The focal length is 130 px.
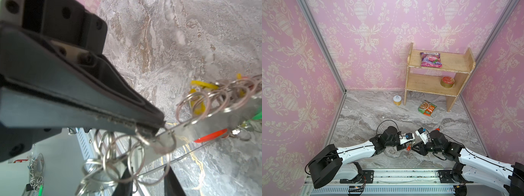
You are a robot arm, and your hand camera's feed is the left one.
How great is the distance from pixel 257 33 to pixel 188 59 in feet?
0.287

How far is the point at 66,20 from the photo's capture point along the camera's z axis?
9.6cm

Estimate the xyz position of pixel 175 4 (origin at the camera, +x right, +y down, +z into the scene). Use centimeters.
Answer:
(8.9, -17.4, 24.7)

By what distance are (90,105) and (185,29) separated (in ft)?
0.728

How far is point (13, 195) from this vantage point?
63.0 centimetres

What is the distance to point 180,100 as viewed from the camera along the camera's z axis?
0.644 ft

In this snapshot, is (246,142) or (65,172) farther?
(65,172)

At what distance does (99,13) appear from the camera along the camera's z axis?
520 mm

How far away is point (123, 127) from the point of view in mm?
67

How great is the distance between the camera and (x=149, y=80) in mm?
255

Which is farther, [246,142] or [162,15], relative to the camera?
[162,15]

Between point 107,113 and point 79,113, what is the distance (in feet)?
0.045

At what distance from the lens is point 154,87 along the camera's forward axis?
240mm

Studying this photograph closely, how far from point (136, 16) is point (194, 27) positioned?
7.08 inches

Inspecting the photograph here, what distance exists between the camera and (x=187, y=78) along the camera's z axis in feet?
0.639

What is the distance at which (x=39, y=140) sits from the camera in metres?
0.103

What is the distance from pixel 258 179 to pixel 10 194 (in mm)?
881

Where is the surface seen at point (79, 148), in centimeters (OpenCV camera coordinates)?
(-14.7, 13.8, 39.9)

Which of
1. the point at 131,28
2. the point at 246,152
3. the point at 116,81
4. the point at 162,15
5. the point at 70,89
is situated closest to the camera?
the point at 70,89

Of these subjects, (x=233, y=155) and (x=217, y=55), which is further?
(x=217, y=55)

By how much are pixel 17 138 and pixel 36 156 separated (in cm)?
74.9

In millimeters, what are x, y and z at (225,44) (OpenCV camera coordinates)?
(132, -70, 163)

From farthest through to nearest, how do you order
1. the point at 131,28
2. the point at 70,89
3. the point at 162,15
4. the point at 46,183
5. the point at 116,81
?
the point at 46,183, the point at 131,28, the point at 162,15, the point at 116,81, the point at 70,89
